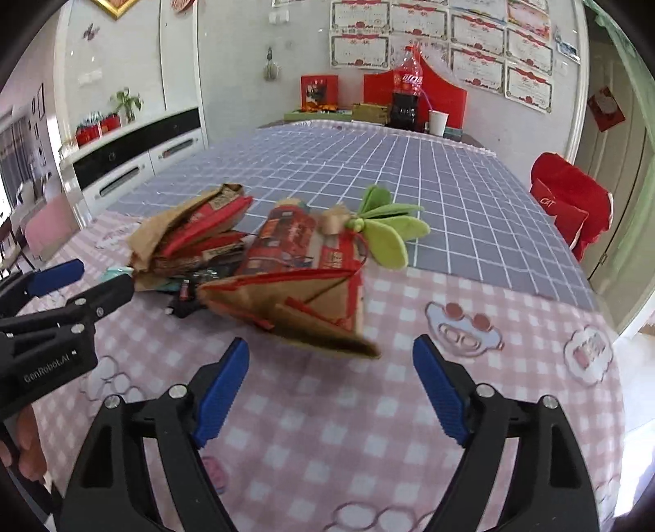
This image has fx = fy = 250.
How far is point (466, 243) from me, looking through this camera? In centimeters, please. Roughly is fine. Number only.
25

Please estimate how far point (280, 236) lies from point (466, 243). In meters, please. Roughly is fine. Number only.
0.19

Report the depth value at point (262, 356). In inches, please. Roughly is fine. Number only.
6

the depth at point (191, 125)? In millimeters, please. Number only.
1156

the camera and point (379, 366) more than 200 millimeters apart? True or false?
False

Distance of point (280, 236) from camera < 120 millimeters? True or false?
False

